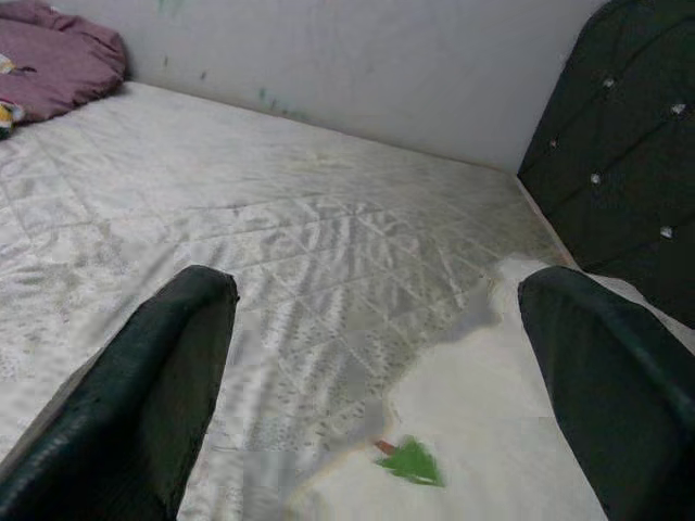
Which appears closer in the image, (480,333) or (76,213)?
(480,333)

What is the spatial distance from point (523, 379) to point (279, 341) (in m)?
0.298

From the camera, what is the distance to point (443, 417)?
0.353 metres

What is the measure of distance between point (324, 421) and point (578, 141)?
89.6cm

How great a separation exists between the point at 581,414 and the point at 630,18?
1.136 m

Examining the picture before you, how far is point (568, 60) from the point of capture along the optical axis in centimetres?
114.2

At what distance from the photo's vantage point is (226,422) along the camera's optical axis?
0.447 metres

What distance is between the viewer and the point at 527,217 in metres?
1.071

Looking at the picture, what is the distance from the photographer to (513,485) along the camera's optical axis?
0.983ft

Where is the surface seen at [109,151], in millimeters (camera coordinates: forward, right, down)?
(894, -484, -218)

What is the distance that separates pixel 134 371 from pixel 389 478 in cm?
28.7

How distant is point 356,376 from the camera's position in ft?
1.773

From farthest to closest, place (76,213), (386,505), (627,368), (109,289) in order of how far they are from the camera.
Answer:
(76,213)
(109,289)
(386,505)
(627,368)

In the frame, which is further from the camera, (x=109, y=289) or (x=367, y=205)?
(x=367, y=205)

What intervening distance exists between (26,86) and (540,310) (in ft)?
4.087

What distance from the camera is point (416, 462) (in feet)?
1.034

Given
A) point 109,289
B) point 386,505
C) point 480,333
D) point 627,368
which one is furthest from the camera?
point 109,289

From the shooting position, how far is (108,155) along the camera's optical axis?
875 mm

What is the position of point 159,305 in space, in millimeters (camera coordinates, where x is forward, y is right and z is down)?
(74, -32, 8)

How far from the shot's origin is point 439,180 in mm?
1156

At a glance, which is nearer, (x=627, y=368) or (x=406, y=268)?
(x=627, y=368)

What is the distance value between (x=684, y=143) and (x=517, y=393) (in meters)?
0.601

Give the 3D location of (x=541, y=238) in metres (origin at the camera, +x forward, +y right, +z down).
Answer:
(0.993, 0.440, -0.045)
